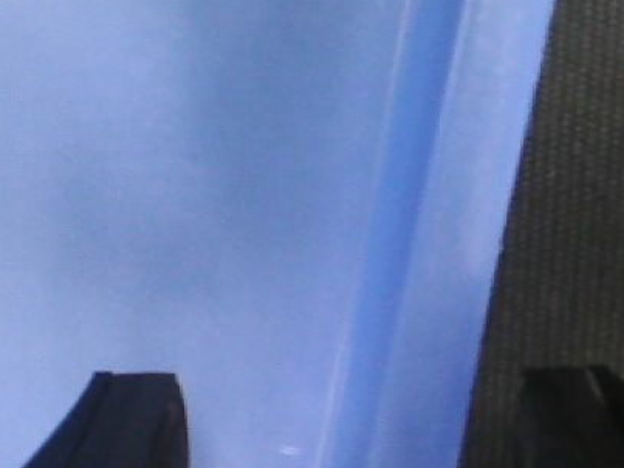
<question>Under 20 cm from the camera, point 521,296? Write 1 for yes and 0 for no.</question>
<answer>1</answer>
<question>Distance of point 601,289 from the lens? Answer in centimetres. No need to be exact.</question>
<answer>Depth: 15 cm.</answer>
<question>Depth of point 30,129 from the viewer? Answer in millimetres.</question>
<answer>I'd say 158 mm.</answer>
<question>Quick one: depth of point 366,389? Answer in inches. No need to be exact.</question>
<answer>It's 6 in away.</answer>
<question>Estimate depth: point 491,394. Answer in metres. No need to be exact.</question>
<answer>Around 0.15 m.</answer>
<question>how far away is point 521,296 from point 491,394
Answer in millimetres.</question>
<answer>approx 20 mm</answer>
